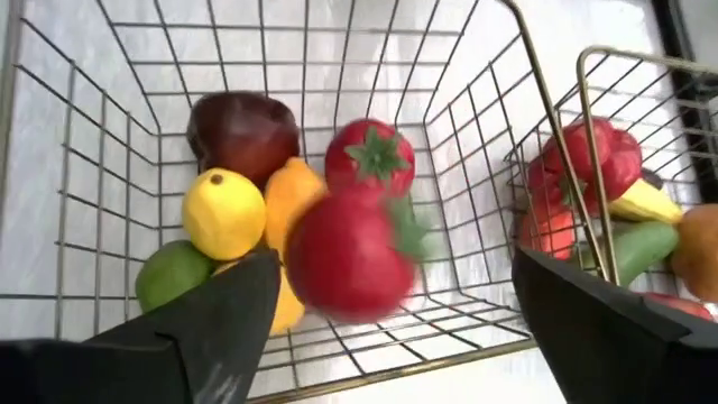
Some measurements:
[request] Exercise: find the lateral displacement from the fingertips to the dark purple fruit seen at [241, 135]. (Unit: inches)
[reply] For the dark purple fruit seen at [241, 135]: 3.6 in to the left.
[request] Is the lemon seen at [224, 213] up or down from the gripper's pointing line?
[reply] To aim directly at the lemon seen at [224, 213], the end effector must shift, in its own frame, down.
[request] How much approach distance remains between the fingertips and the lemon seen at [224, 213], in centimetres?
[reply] About 10.5 cm along the axis.
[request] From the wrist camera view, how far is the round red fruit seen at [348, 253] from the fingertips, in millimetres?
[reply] 27 mm in a straight line.
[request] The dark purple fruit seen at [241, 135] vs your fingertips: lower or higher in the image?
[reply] The dark purple fruit seen at [241, 135] is higher in the image.
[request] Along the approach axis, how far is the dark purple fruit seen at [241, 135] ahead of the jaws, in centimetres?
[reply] 15.0 cm more.
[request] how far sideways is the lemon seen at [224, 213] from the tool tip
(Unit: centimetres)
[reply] Approximately 9.3 cm to the left.
